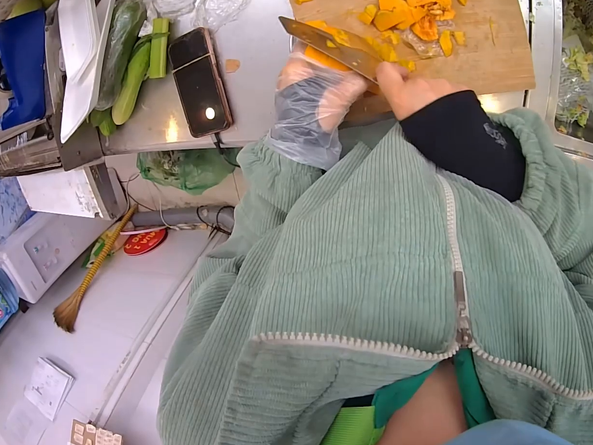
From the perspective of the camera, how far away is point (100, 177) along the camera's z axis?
0.520 m

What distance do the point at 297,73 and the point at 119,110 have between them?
0.353 meters

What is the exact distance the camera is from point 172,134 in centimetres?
45.5

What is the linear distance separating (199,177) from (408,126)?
119.3 cm

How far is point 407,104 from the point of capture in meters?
0.229

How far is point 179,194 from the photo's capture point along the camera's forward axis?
1.670m

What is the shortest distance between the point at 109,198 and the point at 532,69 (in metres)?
0.792

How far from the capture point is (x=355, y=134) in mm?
349

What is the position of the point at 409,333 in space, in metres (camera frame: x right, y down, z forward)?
(0.061, 0.061, 0.146)

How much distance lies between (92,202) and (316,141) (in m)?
0.539

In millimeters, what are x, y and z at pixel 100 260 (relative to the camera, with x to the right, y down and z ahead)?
(-1155, 212, 1453)

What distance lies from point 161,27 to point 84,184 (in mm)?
361

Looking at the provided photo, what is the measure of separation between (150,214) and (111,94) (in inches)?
59.50

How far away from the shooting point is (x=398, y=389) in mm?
127

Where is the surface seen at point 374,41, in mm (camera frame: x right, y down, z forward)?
(91, -225, 308)

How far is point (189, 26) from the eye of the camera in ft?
1.171

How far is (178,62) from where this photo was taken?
50.2cm

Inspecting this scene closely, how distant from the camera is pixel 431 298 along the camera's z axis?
6.03 inches
